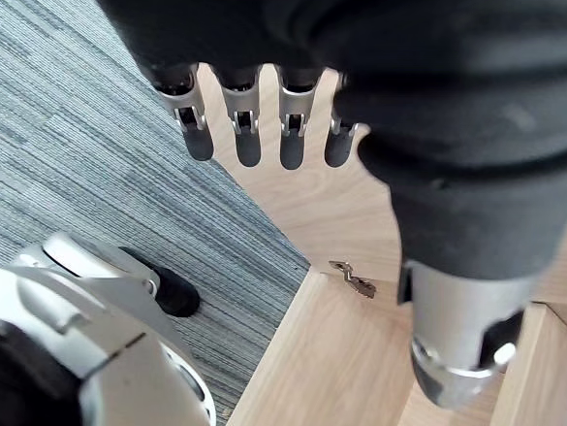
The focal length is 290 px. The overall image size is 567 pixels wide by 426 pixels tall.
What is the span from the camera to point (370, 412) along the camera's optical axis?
2.218ft

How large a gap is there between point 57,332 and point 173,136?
0.552m

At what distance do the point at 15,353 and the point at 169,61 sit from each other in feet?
0.405

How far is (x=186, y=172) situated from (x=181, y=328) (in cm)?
32.1

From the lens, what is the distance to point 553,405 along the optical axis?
0.933 ft

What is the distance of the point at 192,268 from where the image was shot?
0.610 meters

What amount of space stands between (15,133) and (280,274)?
1.865 feet

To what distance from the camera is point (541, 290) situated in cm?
28.2

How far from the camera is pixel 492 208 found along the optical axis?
0.148 feet

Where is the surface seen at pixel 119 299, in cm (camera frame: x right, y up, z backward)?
(-11.0, -5.8, -19.7)

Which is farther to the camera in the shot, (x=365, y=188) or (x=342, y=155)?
(x=365, y=188)

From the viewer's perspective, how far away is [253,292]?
66.0 cm

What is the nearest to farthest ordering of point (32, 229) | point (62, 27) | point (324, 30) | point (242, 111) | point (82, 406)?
point (324, 30) < point (82, 406) < point (242, 111) < point (32, 229) < point (62, 27)

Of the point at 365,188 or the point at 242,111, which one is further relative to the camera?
the point at 365,188

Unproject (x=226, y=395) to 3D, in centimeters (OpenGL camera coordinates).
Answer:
(-12.0, -38.4, -61.3)

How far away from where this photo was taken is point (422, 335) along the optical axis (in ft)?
0.224

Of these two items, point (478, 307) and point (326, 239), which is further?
point (326, 239)

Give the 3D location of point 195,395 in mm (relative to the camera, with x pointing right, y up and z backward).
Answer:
(-51, -105, -167)

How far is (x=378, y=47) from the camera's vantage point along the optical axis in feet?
0.151

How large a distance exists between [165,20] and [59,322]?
139mm

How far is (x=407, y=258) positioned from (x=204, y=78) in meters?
0.419

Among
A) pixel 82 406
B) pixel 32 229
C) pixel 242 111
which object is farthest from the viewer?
pixel 32 229

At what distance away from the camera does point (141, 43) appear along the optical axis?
0.242ft
